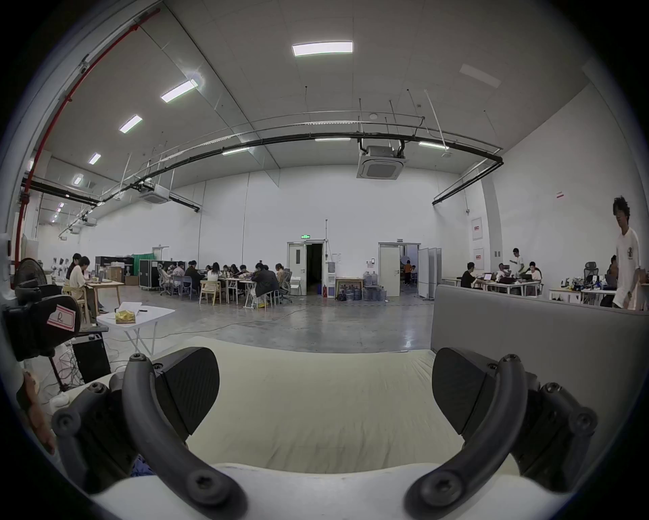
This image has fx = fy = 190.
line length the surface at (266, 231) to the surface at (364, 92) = 5.93 m
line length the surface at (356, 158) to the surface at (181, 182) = 8.36 m
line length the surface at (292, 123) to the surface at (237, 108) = 1.67 m
